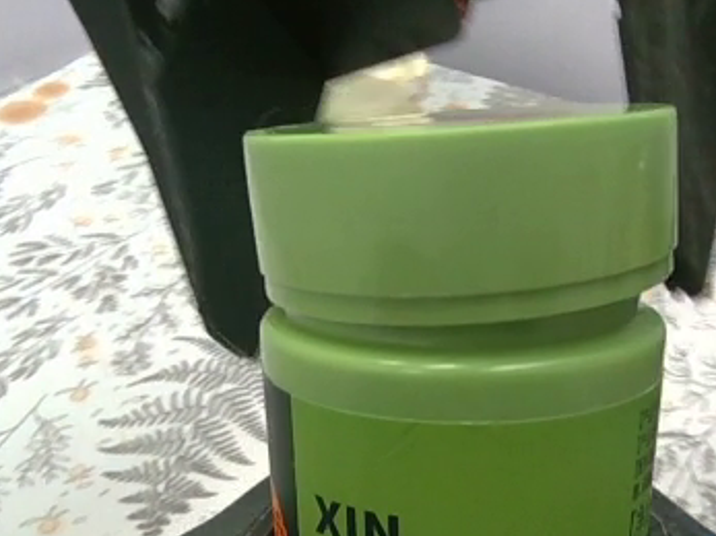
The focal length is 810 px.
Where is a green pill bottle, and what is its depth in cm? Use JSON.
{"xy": [461, 343], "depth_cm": 8.0}
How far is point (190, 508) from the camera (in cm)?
40.8
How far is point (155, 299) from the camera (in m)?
0.515
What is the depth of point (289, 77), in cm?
18.2
